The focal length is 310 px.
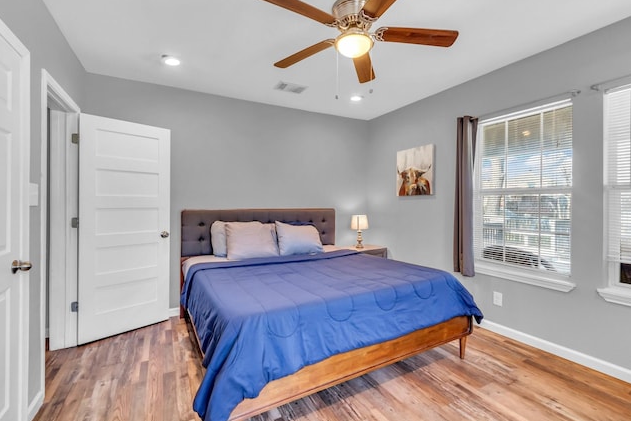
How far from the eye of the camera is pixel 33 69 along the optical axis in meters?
1.87

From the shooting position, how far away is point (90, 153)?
2.86 metres

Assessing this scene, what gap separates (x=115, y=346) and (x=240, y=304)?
5.87ft

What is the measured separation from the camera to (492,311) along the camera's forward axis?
10.4 feet

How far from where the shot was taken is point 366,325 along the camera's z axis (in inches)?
78.7

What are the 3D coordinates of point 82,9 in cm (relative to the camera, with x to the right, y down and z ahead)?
(-164, -141, 219)

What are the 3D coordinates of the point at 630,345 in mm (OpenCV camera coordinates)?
(2280, 977, 2238)

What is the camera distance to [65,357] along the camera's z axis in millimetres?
2605

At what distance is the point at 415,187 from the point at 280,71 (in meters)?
2.18

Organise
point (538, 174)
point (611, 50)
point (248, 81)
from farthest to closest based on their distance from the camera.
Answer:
point (248, 81), point (538, 174), point (611, 50)

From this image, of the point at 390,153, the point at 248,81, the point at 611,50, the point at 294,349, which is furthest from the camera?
the point at 390,153

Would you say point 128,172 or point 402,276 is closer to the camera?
point 402,276

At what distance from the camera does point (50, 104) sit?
2604mm

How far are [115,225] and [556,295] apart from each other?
4064 millimetres

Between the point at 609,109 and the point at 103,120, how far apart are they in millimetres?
4317

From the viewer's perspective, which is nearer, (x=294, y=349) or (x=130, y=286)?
(x=294, y=349)

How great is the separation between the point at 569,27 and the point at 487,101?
35.1 inches

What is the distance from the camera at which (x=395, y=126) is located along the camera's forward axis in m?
4.42

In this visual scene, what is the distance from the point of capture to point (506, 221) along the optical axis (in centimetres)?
312

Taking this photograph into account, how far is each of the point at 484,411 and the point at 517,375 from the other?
63cm

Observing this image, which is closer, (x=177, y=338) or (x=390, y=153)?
(x=177, y=338)

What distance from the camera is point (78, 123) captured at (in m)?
2.83

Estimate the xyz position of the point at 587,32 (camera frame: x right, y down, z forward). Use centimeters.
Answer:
(215, -141, 244)
